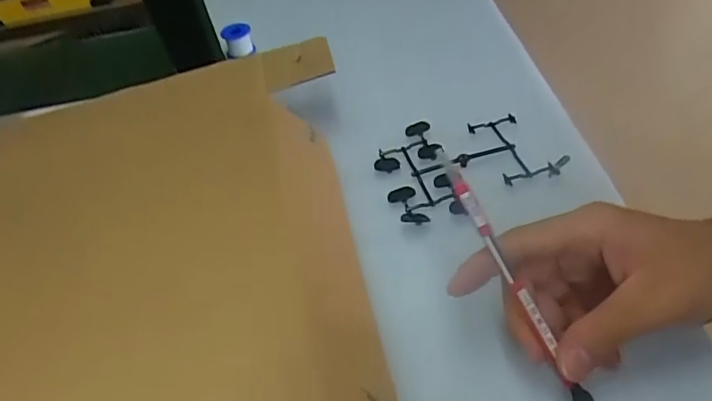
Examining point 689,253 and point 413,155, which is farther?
point 413,155

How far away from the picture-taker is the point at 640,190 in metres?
1.763

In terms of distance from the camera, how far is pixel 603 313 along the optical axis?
0.245 metres

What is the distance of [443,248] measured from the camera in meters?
0.340

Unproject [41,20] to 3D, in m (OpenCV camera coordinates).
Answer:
(-1.119, -0.640, 1.858)

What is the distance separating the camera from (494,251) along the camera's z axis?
0.835ft

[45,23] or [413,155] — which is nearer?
[413,155]

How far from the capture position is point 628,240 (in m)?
0.246

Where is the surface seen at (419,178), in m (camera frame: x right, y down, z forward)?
(0.046, -0.016, 0.373)

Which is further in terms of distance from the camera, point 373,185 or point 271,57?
point 271,57

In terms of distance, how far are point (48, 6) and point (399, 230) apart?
1964 millimetres

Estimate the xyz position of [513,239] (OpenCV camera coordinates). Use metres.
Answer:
(0.078, 0.019, 0.257)

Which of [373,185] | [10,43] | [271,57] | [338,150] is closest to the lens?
[373,185]

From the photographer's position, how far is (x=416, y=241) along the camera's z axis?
1.119 feet

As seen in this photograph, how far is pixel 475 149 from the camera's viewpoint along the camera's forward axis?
38.4cm

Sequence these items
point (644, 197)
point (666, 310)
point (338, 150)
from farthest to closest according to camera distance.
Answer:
point (644, 197), point (338, 150), point (666, 310)

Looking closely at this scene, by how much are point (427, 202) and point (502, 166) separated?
63mm

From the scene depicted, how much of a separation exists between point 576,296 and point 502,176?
0.109 m

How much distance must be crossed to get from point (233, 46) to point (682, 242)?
1.369 ft

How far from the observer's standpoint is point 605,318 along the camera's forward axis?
24.3 centimetres

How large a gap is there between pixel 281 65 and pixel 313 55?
30 millimetres

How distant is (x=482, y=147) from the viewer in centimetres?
38.5

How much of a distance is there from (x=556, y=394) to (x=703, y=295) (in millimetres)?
84
